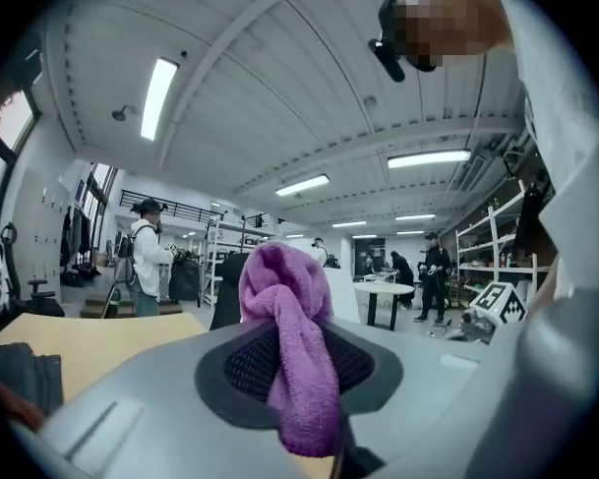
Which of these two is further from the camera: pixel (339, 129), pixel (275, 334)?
Pixel (339, 129).
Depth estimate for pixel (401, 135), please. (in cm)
149 centimetres.
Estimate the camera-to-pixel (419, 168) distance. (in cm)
226 centimetres.
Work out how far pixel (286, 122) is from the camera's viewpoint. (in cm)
165 centimetres.
